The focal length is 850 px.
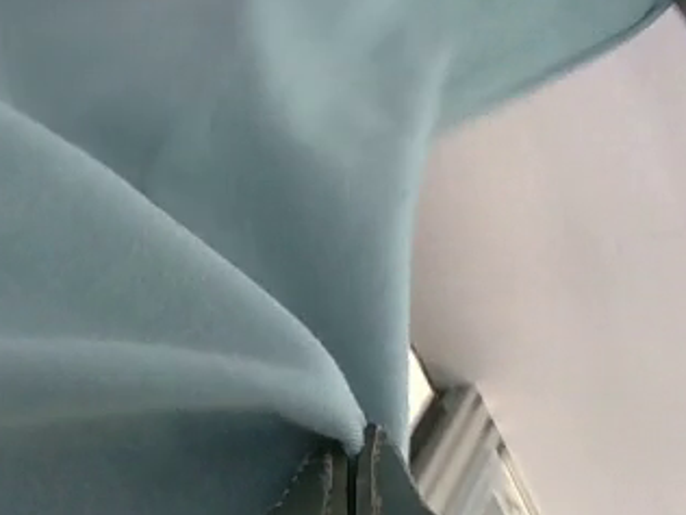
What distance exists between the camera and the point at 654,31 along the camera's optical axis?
2.024 feet

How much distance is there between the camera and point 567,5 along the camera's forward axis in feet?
1.16

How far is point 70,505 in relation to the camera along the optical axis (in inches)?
6.85

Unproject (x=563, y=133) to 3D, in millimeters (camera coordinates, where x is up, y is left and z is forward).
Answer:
(97, -174, 680)

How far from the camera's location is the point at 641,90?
0.64m

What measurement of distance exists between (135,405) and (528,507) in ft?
2.54

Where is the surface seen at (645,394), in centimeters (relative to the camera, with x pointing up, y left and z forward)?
(-12.4, -27.6, 76.0)

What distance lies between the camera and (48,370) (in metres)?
0.17

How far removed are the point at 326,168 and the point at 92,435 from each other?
0.11 metres

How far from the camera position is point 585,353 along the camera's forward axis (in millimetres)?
766

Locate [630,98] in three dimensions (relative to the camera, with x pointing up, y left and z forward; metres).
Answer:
(0.118, -0.216, 0.646)

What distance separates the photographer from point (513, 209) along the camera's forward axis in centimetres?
72.9

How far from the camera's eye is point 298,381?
152mm

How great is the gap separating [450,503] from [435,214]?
0.850 ft

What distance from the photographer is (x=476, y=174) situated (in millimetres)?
728
